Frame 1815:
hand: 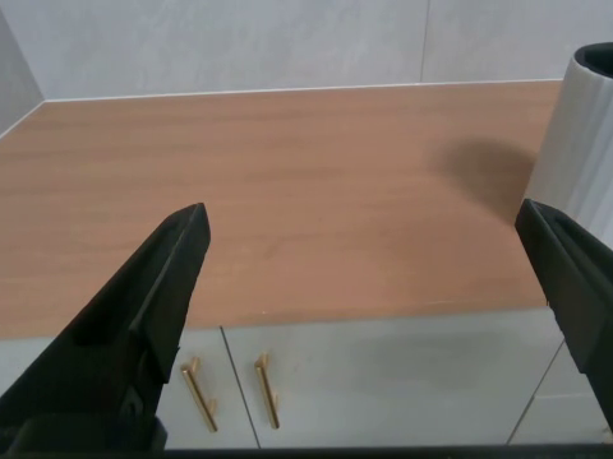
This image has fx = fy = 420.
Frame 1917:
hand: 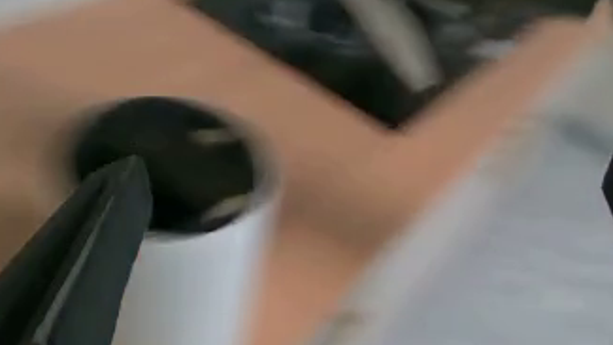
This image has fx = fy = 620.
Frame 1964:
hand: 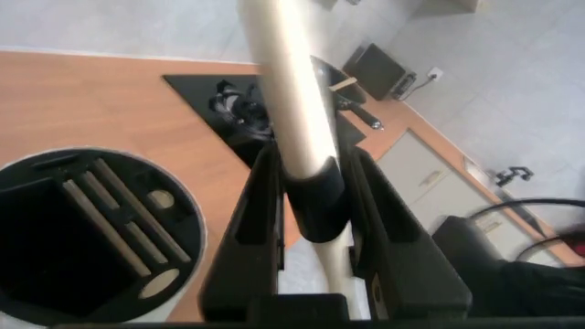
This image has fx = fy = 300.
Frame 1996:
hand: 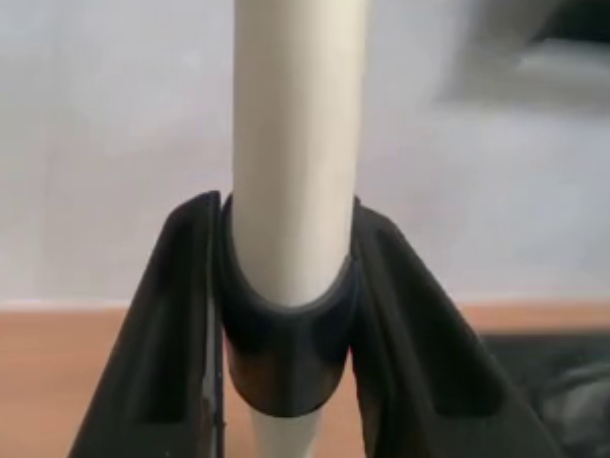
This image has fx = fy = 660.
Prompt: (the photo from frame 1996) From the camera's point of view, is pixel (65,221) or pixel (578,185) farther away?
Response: pixel (578,185)

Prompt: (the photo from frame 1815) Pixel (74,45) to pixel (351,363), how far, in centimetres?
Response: 77.6

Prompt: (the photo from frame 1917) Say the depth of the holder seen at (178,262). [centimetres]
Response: 36.4

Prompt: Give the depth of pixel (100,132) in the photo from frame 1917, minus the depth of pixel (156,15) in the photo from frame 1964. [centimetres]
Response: -27.7

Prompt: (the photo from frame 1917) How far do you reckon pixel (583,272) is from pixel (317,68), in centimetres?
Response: 128.3

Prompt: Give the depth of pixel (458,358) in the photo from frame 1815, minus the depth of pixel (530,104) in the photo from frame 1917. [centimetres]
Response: -50.5

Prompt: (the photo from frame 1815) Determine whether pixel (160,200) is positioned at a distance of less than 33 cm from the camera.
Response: No

